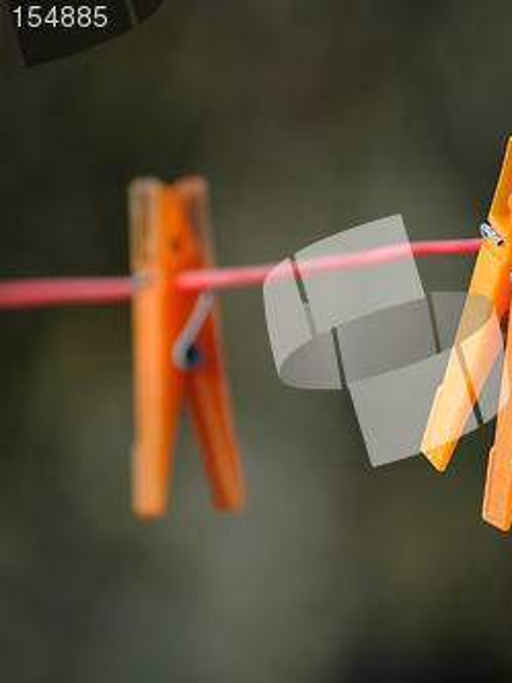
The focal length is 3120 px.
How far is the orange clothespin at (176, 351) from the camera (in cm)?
66.3
